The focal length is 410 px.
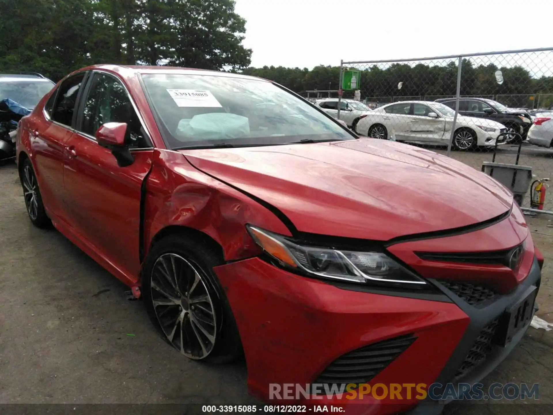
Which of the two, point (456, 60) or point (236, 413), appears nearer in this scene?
point (236, 413)

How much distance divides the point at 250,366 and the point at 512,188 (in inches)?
185

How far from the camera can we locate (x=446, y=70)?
6418mm

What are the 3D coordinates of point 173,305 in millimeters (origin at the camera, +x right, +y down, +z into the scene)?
(-537, 507, 2150)

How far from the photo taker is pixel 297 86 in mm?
76875

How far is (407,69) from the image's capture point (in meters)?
7.59

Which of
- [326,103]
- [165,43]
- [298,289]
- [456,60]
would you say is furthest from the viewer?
[165,43]

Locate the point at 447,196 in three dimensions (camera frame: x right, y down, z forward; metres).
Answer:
(0.73, -0.04, 1.76)

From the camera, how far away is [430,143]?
1120 cm

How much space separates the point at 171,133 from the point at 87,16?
3111 centimetres

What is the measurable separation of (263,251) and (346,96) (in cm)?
1082

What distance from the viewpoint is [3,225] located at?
437 centimetres

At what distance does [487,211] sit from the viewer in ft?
5.76

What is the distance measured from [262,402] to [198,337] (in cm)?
51

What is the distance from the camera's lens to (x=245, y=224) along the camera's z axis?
1614mm

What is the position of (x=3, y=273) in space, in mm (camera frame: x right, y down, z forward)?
(-2155, 517, 3266)

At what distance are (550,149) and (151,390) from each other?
12.4m

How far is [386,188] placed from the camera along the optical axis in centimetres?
176

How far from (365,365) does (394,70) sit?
7.34m

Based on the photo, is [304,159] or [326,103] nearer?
[304,159]

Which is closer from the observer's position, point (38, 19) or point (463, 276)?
point (463, 276)

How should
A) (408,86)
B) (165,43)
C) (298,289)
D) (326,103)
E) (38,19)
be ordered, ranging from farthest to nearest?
(165,43) → (38,19) → (326,103) → (408,86) → (298,289)

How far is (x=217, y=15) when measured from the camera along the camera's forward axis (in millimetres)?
42031
